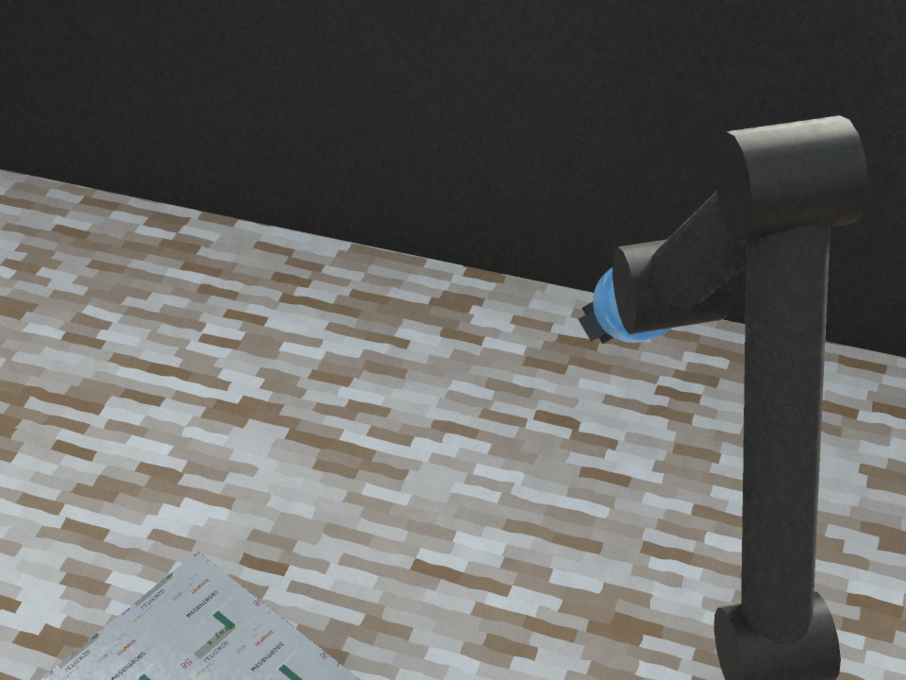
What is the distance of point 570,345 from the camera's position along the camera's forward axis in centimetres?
133.3

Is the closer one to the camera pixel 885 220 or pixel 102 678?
pixel 102 678

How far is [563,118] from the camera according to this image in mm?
1254

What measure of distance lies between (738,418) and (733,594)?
18.7 centimetres

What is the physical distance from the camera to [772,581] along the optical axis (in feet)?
2.84

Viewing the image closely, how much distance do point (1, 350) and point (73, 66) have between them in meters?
0.29

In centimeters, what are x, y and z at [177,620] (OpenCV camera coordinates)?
(-20.2, 20.6, 106.3)

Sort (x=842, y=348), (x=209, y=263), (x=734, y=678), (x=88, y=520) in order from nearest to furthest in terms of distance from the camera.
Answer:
(x=734, y=678) < (x=88, y=520) < (x=842, y=348) < (x=209, y=263)

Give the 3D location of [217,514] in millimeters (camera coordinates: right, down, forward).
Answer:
(-196, 145, 1205)

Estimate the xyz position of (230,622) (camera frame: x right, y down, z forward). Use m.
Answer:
(-0.163, 0.207, 1.061)

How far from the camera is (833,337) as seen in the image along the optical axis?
1.32m

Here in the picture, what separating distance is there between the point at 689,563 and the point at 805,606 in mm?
277

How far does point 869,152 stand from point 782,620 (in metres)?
0.46

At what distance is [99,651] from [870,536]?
1.993 ft

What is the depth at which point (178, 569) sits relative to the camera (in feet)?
3.60

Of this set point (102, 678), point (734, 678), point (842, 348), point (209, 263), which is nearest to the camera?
point (734, 678)

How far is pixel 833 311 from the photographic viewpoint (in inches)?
51.13

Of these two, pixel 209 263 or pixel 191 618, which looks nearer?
pixel 191 618

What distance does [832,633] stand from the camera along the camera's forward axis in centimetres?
89.0

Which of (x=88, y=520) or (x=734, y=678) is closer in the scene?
(x=734, y=678)

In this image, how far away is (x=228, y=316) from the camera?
4.513 feet

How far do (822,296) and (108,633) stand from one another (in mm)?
580

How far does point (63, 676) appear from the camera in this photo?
1.03 metres
